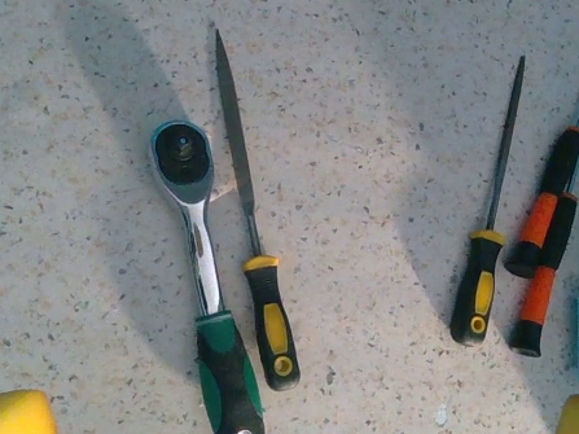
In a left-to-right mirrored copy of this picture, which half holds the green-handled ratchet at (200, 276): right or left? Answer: right
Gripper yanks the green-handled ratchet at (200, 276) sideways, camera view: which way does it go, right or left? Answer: right
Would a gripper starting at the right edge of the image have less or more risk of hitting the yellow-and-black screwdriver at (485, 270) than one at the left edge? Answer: more
